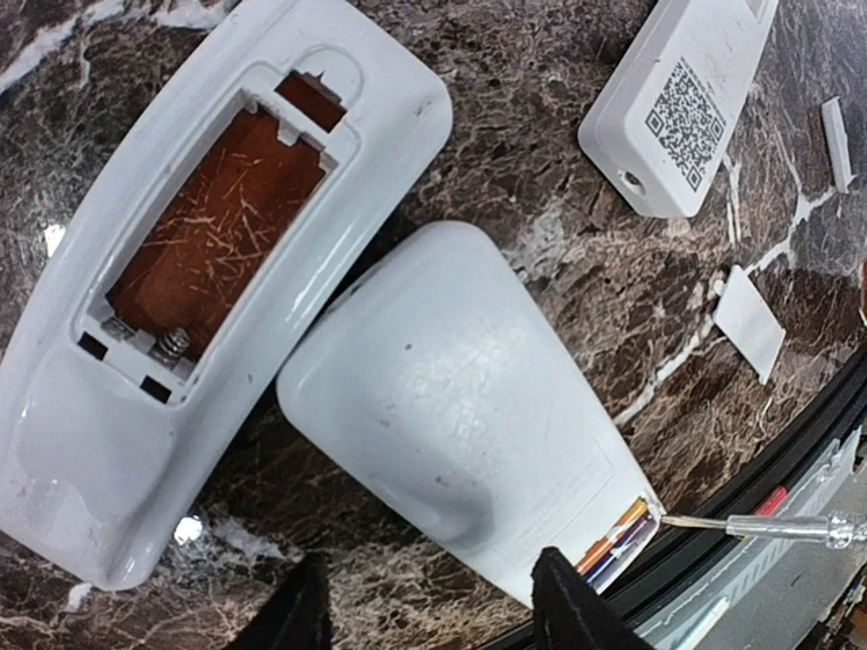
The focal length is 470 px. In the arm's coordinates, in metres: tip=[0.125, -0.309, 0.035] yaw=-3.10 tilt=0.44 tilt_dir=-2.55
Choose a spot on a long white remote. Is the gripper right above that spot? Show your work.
Long white remote: pixel (657, 129)
Where the gripper would land: (397, 516)
Error right in the picture ≈ 0.061 m
Error up in the picture ≈ 0.098 m
Picture right, in the arm's axes = (cos(yaw), sin(yaw)) = (cos(-3.10), sin(-3.10)) = (-0.999, -0.042)
Picture up, in the arm's axes = (-sin(yaw), cos(yaw)) = (0.042, -0.999)
Move = error right × picture right + error up × picture up = 0.061 × (-0.999, -0.042) + 0.098 × (0.042, -0.999) = (-0.057, -0.100) m
Target = tip + move = (0.125, -0.309) + (-0.057, -0.100) = (0.068, -0.409) m
Distance to move = √((-0.057)² + (-0.100)²) = 0.115 m
Lined up (within 0.02 m)? 0.115 ≥ 0.02, so no
